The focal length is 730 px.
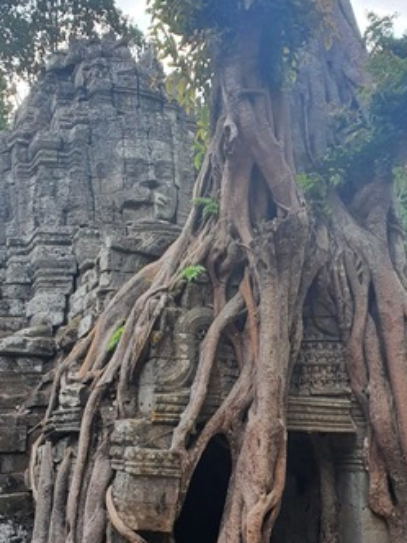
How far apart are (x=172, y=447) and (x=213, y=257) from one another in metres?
1.70

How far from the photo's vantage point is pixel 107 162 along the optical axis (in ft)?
41.0

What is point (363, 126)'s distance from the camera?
658cm

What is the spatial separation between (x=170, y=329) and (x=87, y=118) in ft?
25.9

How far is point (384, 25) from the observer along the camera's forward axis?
8.07 metres

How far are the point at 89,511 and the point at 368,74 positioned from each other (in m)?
4.98

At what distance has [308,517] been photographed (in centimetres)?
634

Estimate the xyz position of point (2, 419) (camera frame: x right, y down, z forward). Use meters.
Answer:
(-2.18, 1.60, 7.76)

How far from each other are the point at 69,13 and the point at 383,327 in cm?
2127

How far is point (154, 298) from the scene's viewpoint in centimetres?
591

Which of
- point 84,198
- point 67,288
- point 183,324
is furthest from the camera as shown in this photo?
point 84,198

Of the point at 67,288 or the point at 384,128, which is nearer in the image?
the point at 384,128

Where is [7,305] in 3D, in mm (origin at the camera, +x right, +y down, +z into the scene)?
(-2476, 426, 9186)

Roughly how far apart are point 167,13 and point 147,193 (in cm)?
599

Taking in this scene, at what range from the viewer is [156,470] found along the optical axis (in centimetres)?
514

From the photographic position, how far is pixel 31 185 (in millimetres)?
12400

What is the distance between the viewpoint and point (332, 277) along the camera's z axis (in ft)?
20.7

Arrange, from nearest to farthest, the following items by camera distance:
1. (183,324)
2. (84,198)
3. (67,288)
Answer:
(183,324) < (67,288) < (84,198)

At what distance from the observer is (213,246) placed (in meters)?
6.20

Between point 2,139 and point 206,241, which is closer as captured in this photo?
point 206,241

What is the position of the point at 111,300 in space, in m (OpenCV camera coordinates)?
(-0.87, 0.28, 6.94)

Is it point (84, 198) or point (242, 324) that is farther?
point (84, 198)

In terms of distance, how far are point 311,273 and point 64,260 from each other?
4939mm
